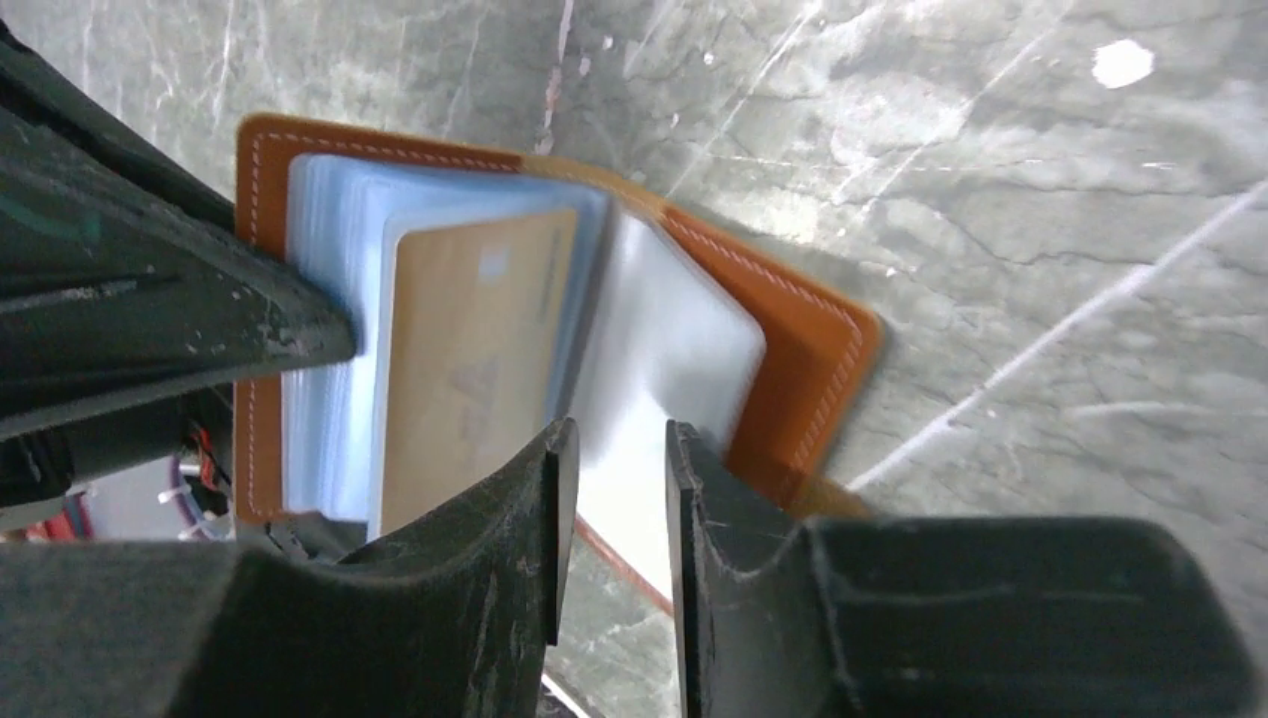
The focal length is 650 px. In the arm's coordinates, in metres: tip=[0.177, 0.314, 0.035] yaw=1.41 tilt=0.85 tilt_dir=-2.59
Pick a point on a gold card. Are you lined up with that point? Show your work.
Gold card: at (482, 272)
Where the gripper would land if lowered vertically: (684, 407)
Error right in the image ≈ -0.023 m
Error up in the image ≈ 0.038 m
Image right, in the arm's axes = (cos(yaw), sin(yaw)) = (cos(1.41), sin(1.41)) = (0.160, 0.987)
Image up, in the arm's axes = (-sin(yaw), cos(yaw)) = (-0.987, 0.160)
Move = error right × image right + error up × image up = -0.023 × (0.160, 0.987) + 0.038 × (-0.987, 0.160) = (-0.041, -0.017) m
Goal = tip + move = (0.177, 0.314) + (-0.041, -0.017) = (0.136, 0.297) m
Distance to move = √((-0.041)² + (-0.017)²) = 0.044 m
Lined up (within 0.02 m)? 0.044 ≥ 0.02, so no
